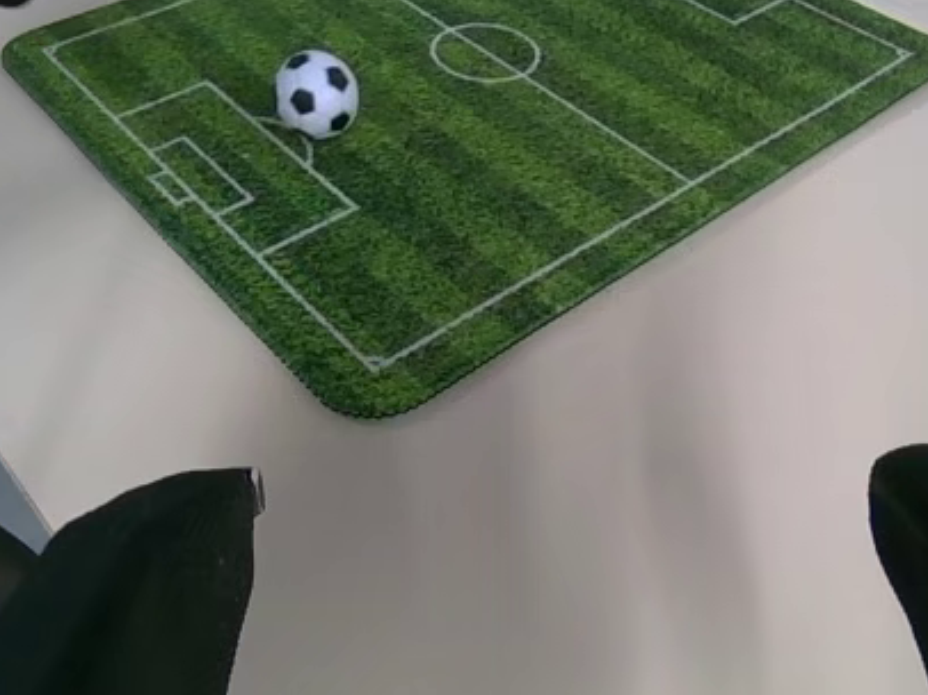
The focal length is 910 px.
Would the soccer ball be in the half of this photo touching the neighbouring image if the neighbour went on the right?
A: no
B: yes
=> A
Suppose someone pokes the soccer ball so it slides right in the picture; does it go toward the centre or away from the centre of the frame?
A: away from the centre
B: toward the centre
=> B
